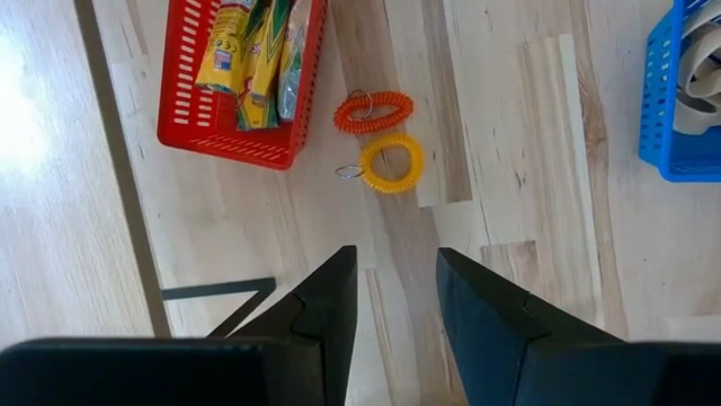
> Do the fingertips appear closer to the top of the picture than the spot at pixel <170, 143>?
No.
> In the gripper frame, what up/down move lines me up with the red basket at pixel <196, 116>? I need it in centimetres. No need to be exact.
Move the gripper 2 cm up.
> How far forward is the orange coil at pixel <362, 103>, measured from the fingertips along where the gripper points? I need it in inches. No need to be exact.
Close to 8 in.
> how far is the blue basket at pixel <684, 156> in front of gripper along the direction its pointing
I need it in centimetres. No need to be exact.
Around 16 cm to go.
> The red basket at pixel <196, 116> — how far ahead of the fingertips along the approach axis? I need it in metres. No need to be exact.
Looks like 0.22 m.
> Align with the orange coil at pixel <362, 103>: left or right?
The answer is left.
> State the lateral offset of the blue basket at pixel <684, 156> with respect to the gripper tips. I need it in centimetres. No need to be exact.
About 22 cm right, I think.
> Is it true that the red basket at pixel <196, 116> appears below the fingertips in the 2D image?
No.
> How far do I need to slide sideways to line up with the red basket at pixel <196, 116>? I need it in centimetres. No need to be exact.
15 cm left, more or less.
